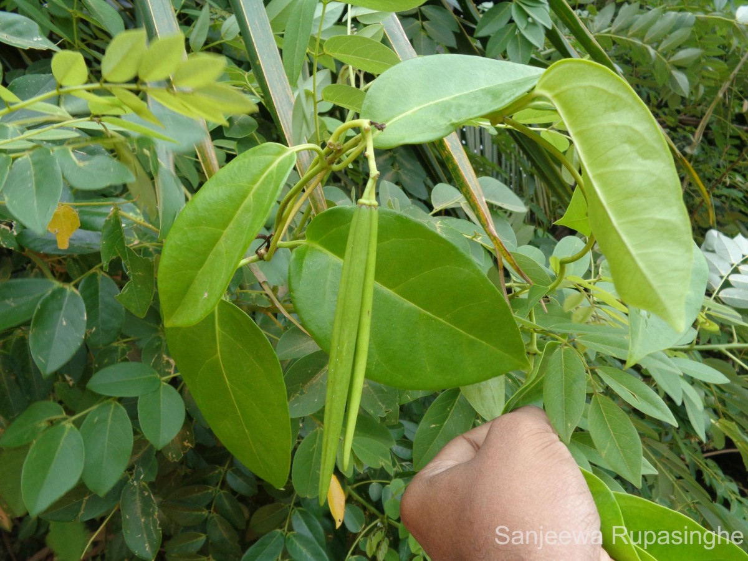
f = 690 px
Does the pair of seed pods @ [348, 337] or the dark green leaf @ [410, 305] sit farther from the camera? Answer: The dark green leaf is more distant.
What's the actual width across the dark green leaf @ [410, 305]? Answer: About 8.5cm, judging by the image.
Estimate the distance between the camera and the large glossy green leaf @ [627, 184]. Answer: Close to 28.8cm.
